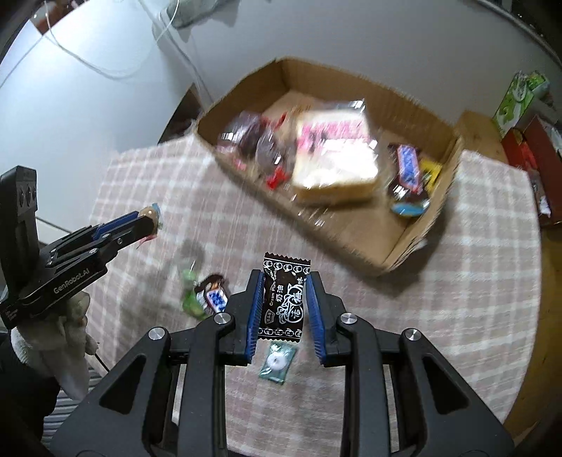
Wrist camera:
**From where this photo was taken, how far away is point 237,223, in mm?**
239 mm

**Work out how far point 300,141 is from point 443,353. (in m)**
0.262 m

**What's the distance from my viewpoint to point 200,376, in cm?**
4.6 cm

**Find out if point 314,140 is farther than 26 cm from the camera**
no

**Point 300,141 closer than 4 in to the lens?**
no

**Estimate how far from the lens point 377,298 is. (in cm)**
18.0 cm

